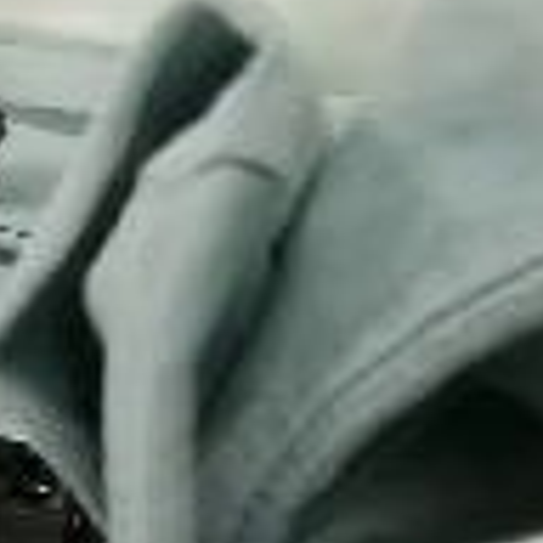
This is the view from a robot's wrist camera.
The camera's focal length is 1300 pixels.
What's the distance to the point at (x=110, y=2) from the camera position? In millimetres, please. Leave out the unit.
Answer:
505
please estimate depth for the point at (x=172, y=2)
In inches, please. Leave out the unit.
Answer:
19.4
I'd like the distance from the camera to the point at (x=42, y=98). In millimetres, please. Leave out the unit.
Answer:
512
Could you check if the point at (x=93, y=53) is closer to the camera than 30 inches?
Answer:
Yep
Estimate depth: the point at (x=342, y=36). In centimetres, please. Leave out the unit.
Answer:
46.1
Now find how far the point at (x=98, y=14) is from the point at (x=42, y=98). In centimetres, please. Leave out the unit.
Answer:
4.0
